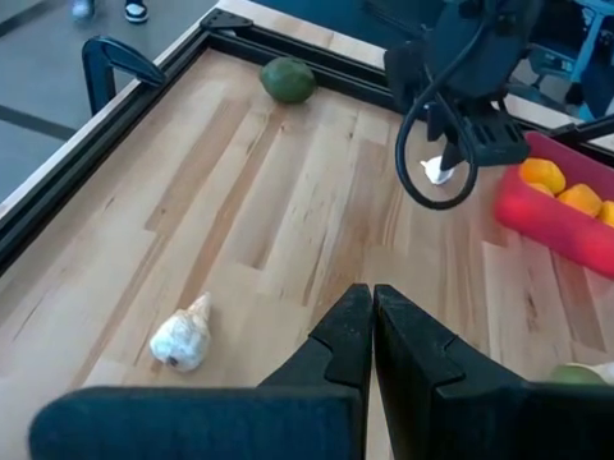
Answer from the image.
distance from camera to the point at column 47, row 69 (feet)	6.0
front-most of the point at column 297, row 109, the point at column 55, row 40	point at column 297, row 109
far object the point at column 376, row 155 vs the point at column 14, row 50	point at column 14, row 50
